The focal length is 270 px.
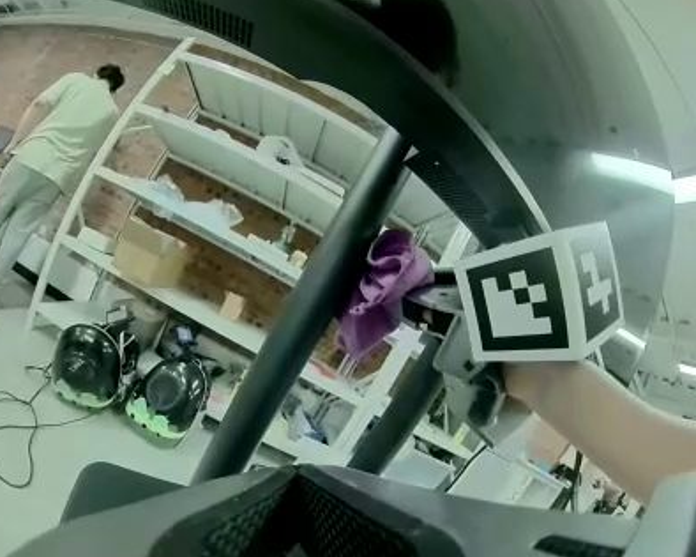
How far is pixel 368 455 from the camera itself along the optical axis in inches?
13.02

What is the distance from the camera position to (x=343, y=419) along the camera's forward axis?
1938mm

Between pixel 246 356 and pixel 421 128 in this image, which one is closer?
pixel 421 128

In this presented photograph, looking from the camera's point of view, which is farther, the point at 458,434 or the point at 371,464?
the point at 458,434

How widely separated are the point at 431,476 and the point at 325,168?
230.2 centimetres

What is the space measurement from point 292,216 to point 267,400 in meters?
1.86

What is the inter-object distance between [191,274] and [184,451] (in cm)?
128.4

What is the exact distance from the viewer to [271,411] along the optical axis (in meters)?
0.24

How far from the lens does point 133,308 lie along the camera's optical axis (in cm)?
115.6

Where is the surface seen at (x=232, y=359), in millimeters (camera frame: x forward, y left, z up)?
(1794, 858, -594)

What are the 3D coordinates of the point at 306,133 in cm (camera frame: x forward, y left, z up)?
(171.2, 23.9, 96.4)

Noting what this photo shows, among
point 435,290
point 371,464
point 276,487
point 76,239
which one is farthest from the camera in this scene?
point 76,239

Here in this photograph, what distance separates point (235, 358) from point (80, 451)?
129.1cm

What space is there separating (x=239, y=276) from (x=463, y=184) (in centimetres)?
186.7

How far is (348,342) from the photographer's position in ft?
0.84

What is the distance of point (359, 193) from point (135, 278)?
1247mm

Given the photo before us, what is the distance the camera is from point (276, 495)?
2.89 inches

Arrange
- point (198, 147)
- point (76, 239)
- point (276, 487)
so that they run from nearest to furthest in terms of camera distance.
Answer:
point (276, 487) → point (76, 239) → point (198, 147)

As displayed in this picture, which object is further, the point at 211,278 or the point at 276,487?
the point at 211,278

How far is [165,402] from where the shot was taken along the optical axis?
859mm

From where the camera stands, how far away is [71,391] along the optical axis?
64.9cm

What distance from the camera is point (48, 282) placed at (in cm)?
136.7

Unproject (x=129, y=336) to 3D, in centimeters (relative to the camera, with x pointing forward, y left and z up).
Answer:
(96.0, 100.8, -23.4)
